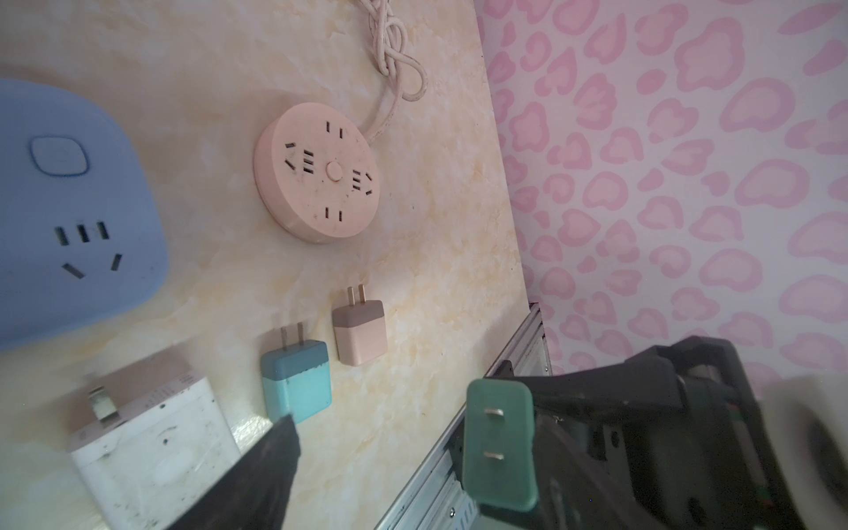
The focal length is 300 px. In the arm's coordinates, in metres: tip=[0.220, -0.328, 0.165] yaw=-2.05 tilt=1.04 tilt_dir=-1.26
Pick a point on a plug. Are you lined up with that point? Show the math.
Plug: at (357, 319)
Going straight down, the gripper lands at: (223, 381)
Error right in the picture ≈ 0.088 m
Error up in the picture ≈ 0.038 m
Picture right, in the arm's axes = (cos(yaw), sin(yaw)) = (cos(-2.05), sin(-2.05)) = (-0.461, -0.887)
Picture up, in the arm's axes = (-sin(yaw), cos(yaw)) = (0.887, -0.461)
Move = error right × picture right + error up × picture up = 0.088 × (-0.461, -0.887) + 0.038 × (0.887, -0.461) = (-0.007, -0.096) m
New position = tip + move = (0.220, -0.328) + (-0.007, -0.096) = (0.213, -0.424) m
Distance to move = √((-0.007)² + (-0.096)²) = 0.096 m
Lined up (within 0.02 m)? 0.096 ≥ 0.02, so no
